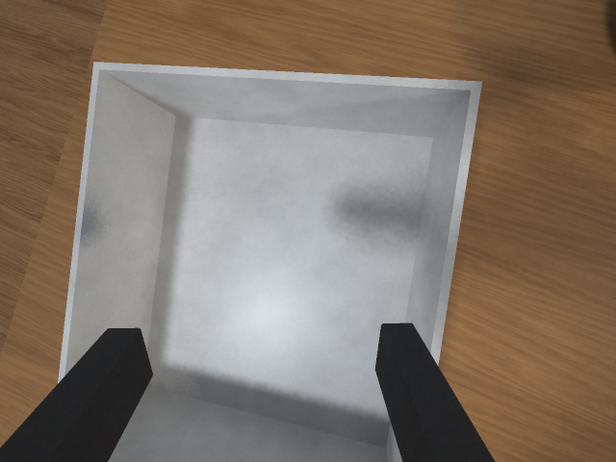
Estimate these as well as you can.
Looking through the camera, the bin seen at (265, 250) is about 24.2 cm away.
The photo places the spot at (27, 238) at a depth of 124.8 cm.
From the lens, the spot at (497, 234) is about 21.5 cm away.
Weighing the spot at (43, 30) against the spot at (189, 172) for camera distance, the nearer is the spot at (189, 172).
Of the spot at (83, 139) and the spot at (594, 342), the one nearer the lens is the spot at (594, 342).
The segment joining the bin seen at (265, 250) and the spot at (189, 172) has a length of 9.4 cm.
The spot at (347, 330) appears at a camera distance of 23.1 cm.
